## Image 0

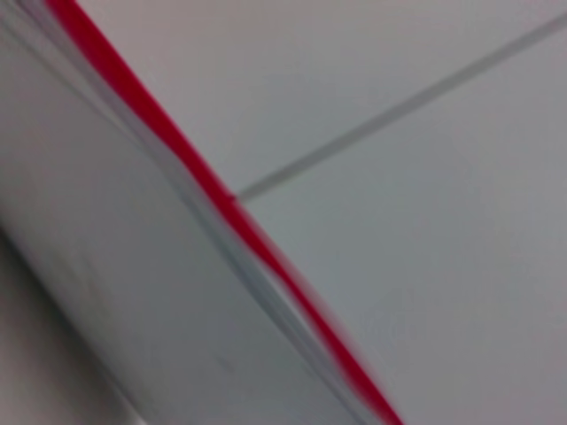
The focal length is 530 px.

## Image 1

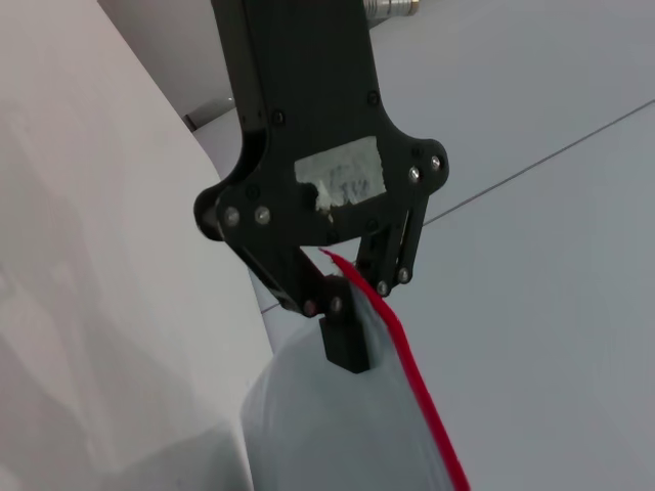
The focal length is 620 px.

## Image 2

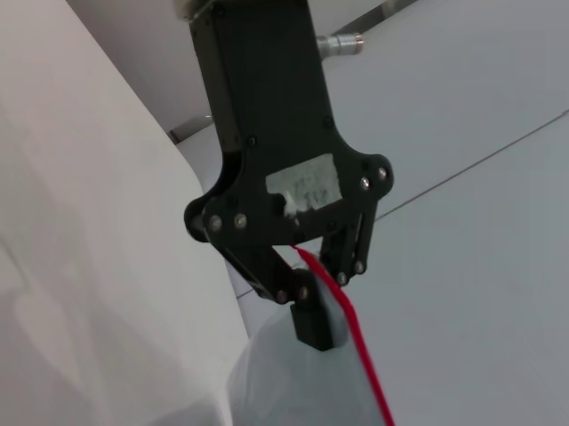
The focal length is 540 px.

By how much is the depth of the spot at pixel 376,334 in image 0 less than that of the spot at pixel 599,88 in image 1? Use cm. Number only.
30.9
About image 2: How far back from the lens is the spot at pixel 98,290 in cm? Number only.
31.5
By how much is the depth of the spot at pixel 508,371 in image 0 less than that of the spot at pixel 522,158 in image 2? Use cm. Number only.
27.2
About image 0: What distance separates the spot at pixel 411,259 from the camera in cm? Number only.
34.8
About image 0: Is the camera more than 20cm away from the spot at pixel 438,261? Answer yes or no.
yes
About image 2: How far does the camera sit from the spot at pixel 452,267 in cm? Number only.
57.2
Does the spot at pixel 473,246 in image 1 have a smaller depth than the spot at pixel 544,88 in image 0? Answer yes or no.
no
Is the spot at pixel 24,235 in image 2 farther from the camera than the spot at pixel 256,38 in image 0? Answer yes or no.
no
